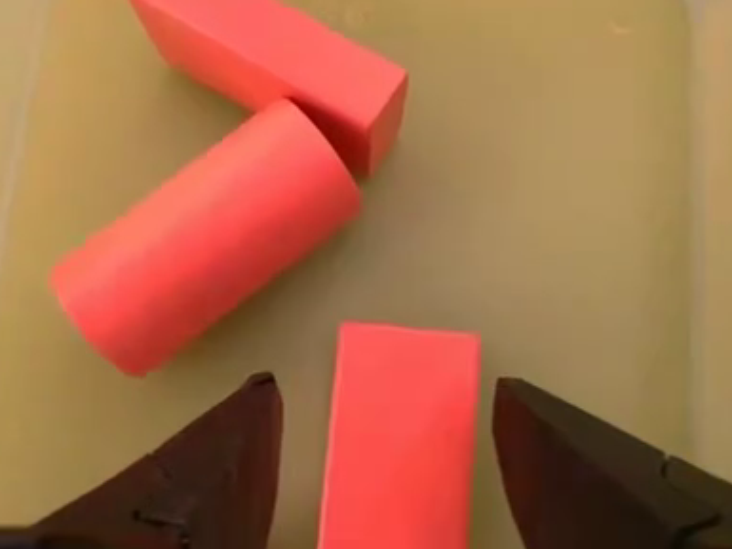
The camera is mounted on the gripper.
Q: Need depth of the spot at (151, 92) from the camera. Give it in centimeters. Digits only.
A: 14.7
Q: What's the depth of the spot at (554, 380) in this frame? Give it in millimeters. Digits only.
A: 137
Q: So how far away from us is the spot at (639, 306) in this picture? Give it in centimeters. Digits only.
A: 14.0
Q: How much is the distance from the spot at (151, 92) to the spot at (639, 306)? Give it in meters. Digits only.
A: 0.124
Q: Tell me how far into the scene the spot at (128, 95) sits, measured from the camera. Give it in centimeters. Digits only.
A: 14.6
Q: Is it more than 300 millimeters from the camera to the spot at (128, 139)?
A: No.
